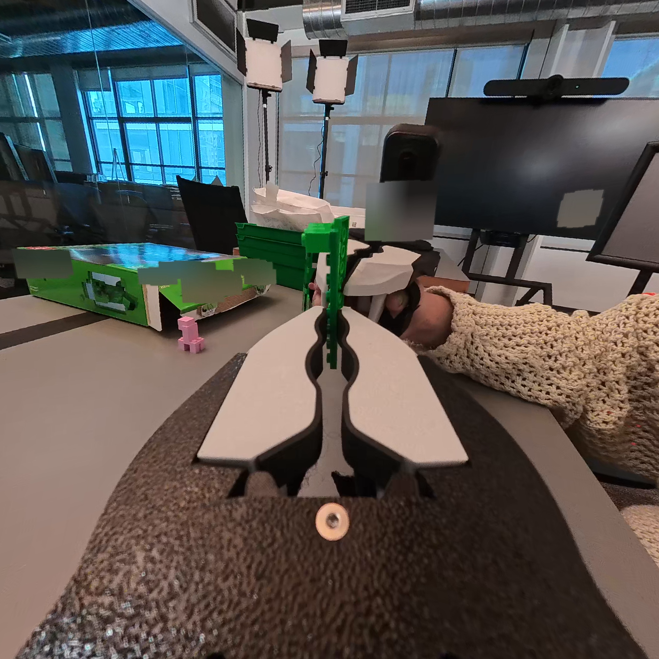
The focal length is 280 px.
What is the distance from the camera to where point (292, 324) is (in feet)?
0.361

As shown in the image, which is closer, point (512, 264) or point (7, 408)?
point (7, 408)

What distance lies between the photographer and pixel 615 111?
6.614 ft

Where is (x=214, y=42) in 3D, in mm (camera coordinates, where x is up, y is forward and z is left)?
(3180, 3066, 1281)

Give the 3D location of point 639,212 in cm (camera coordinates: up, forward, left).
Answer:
(31.3, 74.2, -83.1)

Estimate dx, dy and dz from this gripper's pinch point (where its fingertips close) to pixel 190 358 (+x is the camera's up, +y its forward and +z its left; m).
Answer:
(-0.042, 0.171, 0.159)

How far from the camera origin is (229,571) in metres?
0.043

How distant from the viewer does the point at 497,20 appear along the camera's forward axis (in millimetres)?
2518

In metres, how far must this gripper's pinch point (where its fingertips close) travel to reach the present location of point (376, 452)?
0.087

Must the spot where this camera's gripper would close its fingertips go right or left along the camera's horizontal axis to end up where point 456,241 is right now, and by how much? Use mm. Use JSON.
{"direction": "right", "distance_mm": 1723}

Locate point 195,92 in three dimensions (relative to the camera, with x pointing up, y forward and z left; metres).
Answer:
(3.369, 3.924, 1.898)

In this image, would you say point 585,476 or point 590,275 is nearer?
point 585,476

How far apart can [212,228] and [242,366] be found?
146.6 centimetres

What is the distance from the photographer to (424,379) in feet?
0.281

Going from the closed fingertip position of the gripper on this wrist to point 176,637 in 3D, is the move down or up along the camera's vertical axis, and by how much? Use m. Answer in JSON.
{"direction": "down", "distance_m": 0.051}

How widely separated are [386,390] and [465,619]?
48 millimetres

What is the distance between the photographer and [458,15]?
2543mm

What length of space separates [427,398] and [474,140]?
296.1 centimetres

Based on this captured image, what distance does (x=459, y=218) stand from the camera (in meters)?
2.502

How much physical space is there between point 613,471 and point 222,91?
4.959m

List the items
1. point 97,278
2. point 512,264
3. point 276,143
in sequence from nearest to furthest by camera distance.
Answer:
point 97,278, point 512,264, point 276,143

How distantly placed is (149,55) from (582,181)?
5192 mm

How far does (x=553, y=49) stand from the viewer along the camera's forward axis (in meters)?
2.724

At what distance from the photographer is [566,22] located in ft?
8.408

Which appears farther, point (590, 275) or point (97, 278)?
point (590, 275)

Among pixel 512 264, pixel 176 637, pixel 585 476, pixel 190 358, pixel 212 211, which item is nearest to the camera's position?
pixel 176 637

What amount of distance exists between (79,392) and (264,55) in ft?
6.988
